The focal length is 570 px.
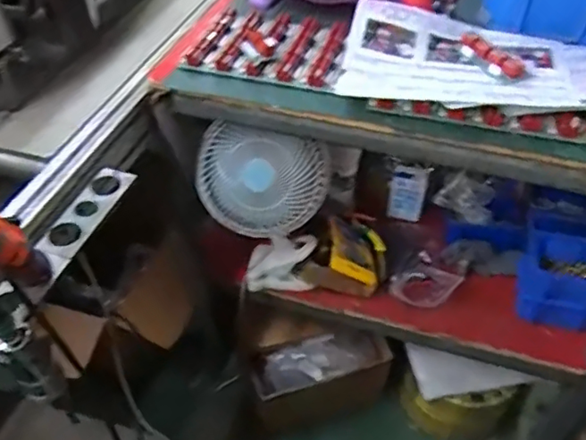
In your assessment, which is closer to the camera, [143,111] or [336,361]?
[143,111]

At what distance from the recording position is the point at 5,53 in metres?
0.884

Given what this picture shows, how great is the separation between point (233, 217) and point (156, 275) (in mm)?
326

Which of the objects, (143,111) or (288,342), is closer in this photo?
(143,111)

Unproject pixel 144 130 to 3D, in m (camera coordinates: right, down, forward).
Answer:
(-0.222, -0.134, 0.857)

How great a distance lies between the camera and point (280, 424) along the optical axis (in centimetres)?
114.9

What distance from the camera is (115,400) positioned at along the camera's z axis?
1127 mm

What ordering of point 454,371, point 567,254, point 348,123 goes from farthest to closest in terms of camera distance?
point 454,371 → point 567,254 → point 348,123

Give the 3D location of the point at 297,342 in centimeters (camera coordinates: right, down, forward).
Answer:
(1.0, 24.9, 117.2)

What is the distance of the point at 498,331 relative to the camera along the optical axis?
3.401 ft

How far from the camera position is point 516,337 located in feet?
3.338

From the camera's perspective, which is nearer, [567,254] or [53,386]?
[53,386]

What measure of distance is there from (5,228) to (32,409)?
0.747 meters

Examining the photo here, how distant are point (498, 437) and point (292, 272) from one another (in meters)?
0.613

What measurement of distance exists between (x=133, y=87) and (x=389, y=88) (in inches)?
14.81

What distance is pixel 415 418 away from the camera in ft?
3.863

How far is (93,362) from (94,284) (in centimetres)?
16.3

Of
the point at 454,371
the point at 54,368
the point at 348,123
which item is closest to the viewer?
the point at 54,368

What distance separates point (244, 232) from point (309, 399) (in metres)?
0.401

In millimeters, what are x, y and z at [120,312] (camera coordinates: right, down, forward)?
(-345, 185, 1145)

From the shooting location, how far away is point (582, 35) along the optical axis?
835mm

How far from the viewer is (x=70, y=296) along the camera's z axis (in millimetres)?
1163

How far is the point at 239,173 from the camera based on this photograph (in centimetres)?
91.4
